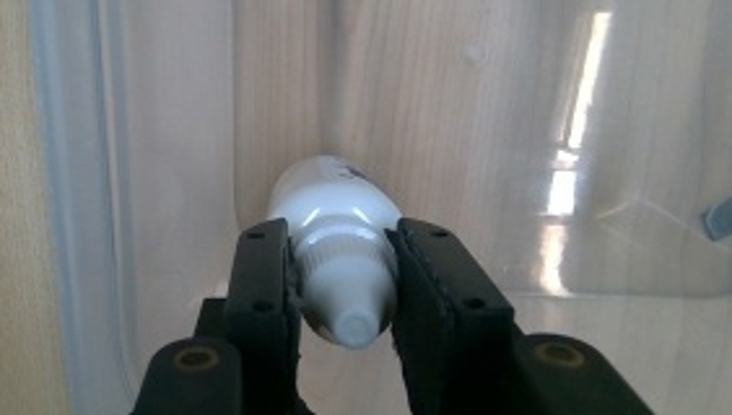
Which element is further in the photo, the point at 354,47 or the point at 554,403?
the point at 354,47

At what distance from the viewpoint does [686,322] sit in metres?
0.190

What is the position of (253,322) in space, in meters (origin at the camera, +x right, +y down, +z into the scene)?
(-0.015, 0.016, 0.074)

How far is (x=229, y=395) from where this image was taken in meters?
0.061

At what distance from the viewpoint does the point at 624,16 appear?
0.163 m

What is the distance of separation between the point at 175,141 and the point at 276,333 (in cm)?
10.6

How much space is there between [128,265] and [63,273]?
0.073 ft

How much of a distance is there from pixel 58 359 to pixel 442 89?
15.3 centimetres

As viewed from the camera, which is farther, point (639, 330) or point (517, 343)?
point (639, 330)

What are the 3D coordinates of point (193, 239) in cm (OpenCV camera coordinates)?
(-5.4, 1.0, 17.1)

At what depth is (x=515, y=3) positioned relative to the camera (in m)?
0.160

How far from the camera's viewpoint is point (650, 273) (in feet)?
0.606

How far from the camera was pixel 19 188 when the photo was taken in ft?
0.534

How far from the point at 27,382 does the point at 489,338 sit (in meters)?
0.175

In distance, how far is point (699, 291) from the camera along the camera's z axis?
0.188m

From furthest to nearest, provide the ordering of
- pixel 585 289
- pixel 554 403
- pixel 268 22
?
pixel 585 289 > pixel 268 22 > pixel 554 403

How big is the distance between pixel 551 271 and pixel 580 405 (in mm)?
124

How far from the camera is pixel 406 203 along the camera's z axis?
17.3 cm

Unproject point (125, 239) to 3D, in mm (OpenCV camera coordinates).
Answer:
(-76, 10, 169)

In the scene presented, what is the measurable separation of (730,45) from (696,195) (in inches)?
1.66

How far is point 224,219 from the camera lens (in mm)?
170

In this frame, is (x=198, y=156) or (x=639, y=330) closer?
(x=198, y=156)

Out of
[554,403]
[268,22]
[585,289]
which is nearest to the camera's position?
[554,403]
